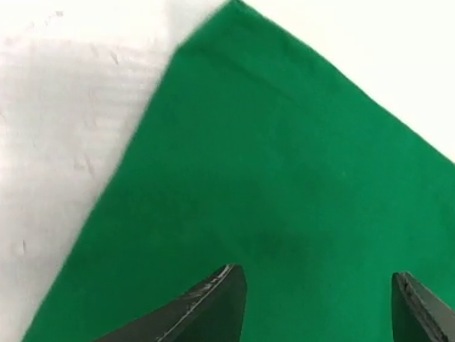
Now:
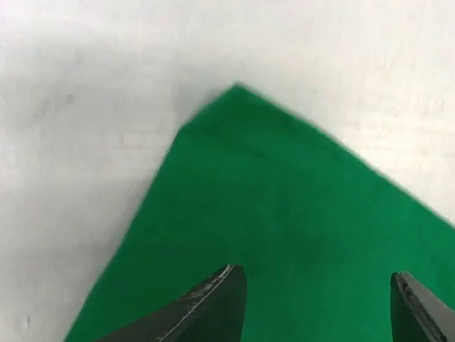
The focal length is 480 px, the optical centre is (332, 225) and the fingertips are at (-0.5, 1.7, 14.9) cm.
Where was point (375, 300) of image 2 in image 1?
[377, 238]
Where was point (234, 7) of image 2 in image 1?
out of view
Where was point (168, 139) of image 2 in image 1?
[164, 60]
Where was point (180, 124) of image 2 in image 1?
[176, 44]
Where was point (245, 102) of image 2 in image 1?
[241, 18]
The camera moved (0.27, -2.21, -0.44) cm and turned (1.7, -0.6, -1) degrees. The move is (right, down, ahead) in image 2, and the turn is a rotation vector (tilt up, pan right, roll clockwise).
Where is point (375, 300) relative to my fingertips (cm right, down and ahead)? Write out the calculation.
In image 1: (377, 238)
Lens distortion: small
Without the rotation = (377, 238) rotated by (-1.7, 0.6, 1) degrees = (382, 253)
Disparity in y = 253 - 300 = -47 px
Pixels from centre = 253 - 225 = 28 px
Depth = (focal length × move down - pixels from centre × move ahead) / disparity = (480 × (-2.21) - 28 × (-0.44)) / (-47) = (-1060.8 - (-12.32)) / (-47) = -1048.48 / (-47) = 22.3 cm
Right of the camera = (x - centre x) × depth / focal length = (375 - 332) × 22.3 / 480 = 2.0 cm
Down from the camera = (y - centre y) × depth / focal length = (300 - 225) × 22.3 / 480 = 3.5 cm
Offset = (right, down, depth) - fingertips = (2.0, 3.5, 22.3) - (-0.5, 1.7, 14.9) = (2.5, 1.8, 7.4) cm
Would closing now pinch that exact spot? no
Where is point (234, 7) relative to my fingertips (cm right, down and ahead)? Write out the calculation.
In image 1: out of view, so can't triangulate
Depth by eye ≈ 16.7 cm
Right of the camera = (x - centre x) × depth / focal length = (234 - 332) × 16.7 / 480 = -3.4 cm
Down from the camera = (y - centre y) × depth / focal length = (7 - 225) × 16.7 / 480 = -7.6 cm
Offset = (right, down, depth) - fingertips = (-3.4, -7.6, 16.7) - (-0.5, 1.7, 14.9) = (-2.9, -9.3, 1.8) cm
Would closing now pinch that exact spot? no
